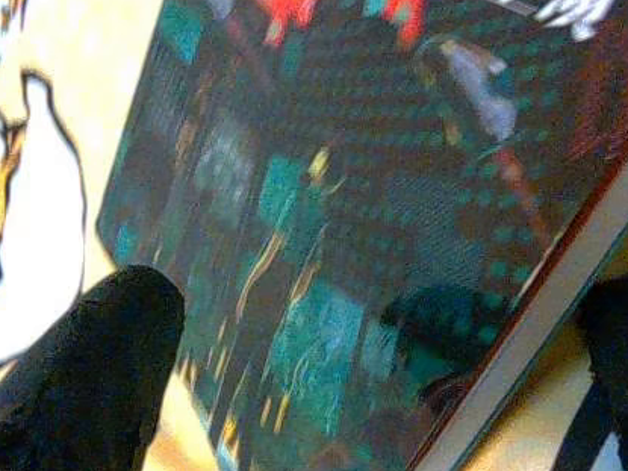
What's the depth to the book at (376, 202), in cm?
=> Its depth is about 10.9 cm.
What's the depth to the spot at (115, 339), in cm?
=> Its depth is about 7.8 cm.
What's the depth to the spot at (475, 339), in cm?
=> Its depth is about 8.9 cm.
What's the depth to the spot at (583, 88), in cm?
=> Its depth is about 7.5 cm.
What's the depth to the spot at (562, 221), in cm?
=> Its depth is about 7.9 cm.
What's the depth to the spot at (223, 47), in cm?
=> Its depth is about 15.3 cm.
